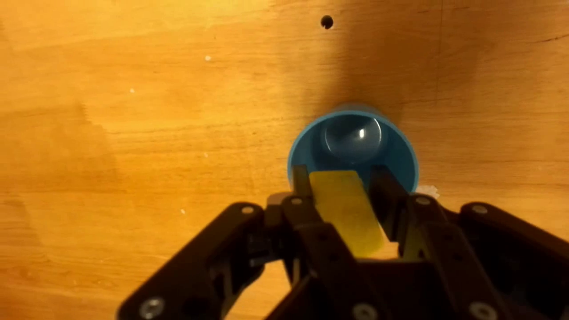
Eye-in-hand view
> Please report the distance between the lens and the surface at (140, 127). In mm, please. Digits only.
309
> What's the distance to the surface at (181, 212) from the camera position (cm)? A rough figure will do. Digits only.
33
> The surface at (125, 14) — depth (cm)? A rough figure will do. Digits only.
27
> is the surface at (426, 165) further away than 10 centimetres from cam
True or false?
true
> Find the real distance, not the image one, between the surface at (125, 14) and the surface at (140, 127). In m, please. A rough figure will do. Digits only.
0.10
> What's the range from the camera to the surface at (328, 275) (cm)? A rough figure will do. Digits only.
8
